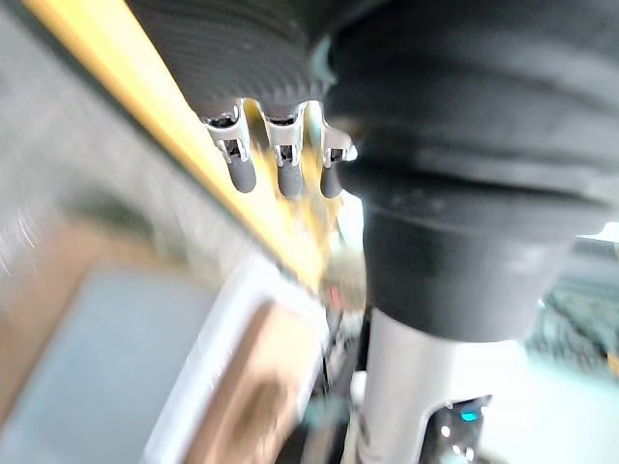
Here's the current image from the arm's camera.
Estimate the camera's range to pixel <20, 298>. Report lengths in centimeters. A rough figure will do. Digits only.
49
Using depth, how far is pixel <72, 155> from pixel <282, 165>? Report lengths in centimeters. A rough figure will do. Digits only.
57
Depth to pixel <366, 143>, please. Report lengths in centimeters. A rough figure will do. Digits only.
7
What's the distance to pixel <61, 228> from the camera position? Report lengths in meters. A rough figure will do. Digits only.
0.53
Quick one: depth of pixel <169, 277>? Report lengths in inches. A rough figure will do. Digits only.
17
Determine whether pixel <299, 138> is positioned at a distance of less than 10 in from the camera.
Yes.
